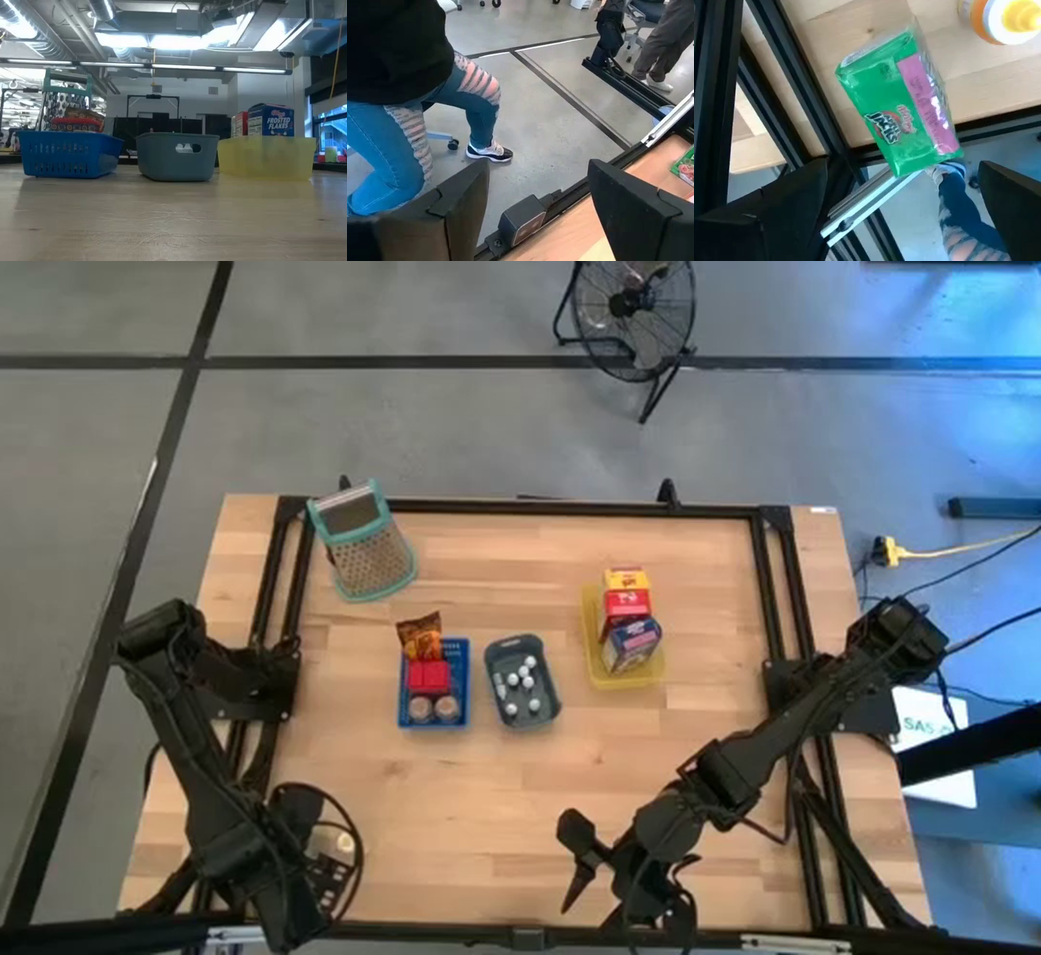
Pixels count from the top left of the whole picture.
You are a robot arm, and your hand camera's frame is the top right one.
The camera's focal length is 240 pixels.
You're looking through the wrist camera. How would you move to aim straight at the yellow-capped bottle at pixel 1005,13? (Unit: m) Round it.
right by 0.05 meters, then up by 0.07 meters
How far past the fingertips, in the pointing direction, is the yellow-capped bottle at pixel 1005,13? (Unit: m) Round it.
0.03 meters
